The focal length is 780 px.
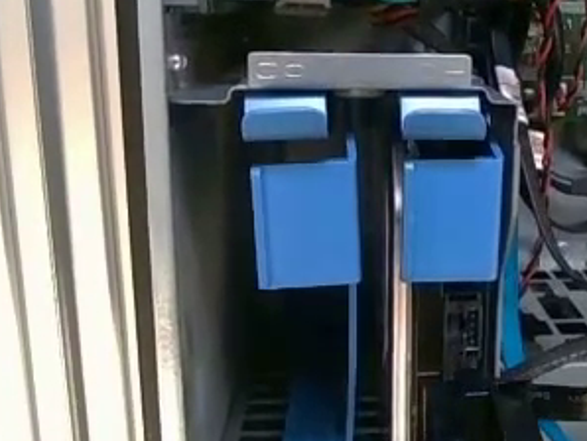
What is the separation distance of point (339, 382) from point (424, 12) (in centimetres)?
12.0

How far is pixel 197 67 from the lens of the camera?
6.30 inches

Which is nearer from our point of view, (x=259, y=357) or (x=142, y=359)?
(x=142, y=359)

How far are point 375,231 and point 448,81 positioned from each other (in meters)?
0.038

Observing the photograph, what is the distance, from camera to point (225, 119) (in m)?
0.167

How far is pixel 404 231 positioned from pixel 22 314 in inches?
8.39

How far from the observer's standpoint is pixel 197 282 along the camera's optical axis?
0.180m

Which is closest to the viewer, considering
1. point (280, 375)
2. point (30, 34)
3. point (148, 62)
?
point (148, 62)

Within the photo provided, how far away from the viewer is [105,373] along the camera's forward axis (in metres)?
0.331

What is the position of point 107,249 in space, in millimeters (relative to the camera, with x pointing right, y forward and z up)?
(-71, 319, -11)

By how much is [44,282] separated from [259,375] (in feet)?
0.338

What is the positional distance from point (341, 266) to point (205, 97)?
44mm

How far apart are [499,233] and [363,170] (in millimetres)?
32

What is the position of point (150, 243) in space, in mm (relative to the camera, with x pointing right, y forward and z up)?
(-26, 152, -4)

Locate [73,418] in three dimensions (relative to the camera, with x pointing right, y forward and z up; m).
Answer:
(-0.088, 0.337, -0.080)

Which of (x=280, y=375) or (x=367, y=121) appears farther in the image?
(x=280, y=375)

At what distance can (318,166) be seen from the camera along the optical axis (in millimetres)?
158

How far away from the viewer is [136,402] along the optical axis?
33.5 cm

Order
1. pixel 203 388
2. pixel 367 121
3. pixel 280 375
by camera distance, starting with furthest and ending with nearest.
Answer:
pixel 280 375, pixel 203 388, pixel 367 121

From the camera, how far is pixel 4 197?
0.315 m

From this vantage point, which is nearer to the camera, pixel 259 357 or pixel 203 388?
pixel 203 388

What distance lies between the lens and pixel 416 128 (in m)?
0.152

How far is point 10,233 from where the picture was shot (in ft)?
1.045
